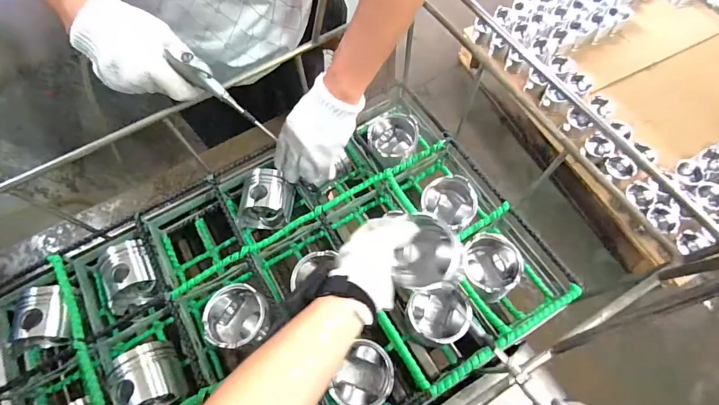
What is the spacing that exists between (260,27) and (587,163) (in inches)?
48.49

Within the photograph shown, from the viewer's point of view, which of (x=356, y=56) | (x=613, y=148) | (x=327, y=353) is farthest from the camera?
(x=613, y=148)

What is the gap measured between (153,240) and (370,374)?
1.410 ft

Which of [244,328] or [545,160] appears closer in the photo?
[244,328]

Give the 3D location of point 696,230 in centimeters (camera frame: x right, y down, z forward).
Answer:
(102.2, 8.6, 113.4)

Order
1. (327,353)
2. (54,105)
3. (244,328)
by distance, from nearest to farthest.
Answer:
(327,353) < (244,328) < (54,105)

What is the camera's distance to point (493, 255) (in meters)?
0.616

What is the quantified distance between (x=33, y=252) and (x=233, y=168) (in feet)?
1.281

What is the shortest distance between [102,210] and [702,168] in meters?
1.702

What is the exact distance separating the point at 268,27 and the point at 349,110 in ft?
0.699

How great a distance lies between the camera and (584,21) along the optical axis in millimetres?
1505

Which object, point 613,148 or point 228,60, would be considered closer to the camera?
point 228,60

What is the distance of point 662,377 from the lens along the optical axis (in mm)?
1339

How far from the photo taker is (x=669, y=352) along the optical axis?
131.0 cm

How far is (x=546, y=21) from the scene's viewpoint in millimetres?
1511

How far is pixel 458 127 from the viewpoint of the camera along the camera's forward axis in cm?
165.4

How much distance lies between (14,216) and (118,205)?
59.9cm

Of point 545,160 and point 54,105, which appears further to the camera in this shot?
point 545,160

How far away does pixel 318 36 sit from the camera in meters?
0.525

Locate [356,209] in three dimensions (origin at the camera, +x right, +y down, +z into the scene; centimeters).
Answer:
(-0.5, 1.3, 69.6)

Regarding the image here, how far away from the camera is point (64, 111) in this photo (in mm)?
956

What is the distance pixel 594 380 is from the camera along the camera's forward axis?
5.037 feet

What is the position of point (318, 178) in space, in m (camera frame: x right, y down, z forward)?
(-0.066, -0.038, 0.602)
